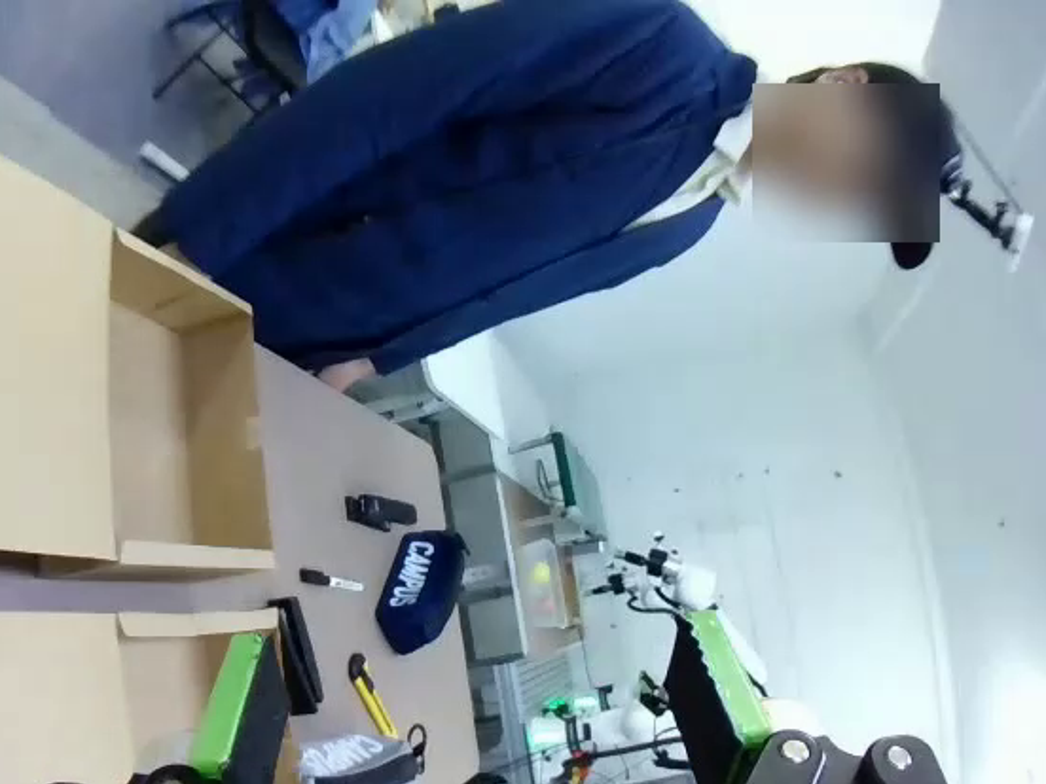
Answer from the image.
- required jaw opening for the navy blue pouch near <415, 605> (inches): 4.3
